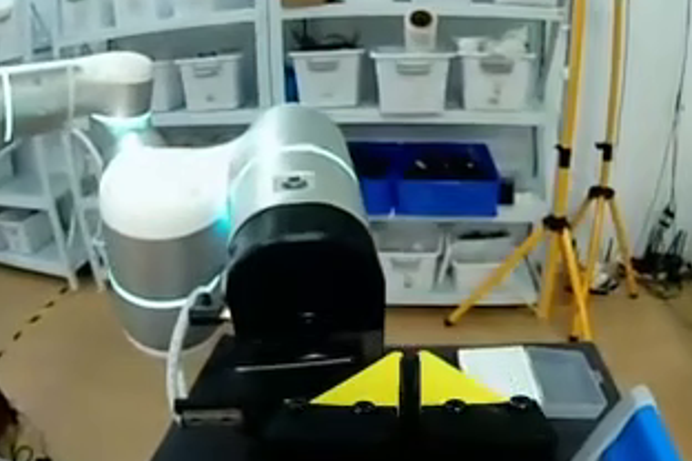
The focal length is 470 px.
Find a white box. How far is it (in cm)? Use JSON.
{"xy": [327, 74], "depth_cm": 178.1}
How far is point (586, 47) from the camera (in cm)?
213.5
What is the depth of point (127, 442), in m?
1.273
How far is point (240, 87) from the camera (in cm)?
187.1
